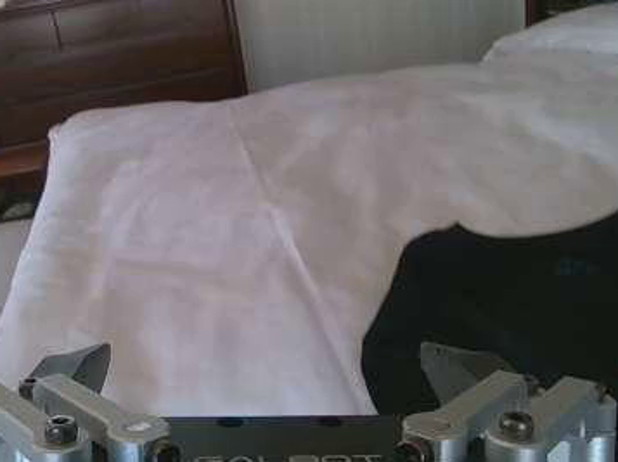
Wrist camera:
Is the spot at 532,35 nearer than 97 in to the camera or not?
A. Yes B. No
A
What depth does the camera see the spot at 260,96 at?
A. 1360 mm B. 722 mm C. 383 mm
A
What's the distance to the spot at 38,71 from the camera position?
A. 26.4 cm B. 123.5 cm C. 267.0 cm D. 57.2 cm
C
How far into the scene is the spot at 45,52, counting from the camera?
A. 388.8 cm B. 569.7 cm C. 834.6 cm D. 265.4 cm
D
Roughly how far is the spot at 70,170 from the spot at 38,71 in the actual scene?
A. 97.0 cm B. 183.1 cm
B
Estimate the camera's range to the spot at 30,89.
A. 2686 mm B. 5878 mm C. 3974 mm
A
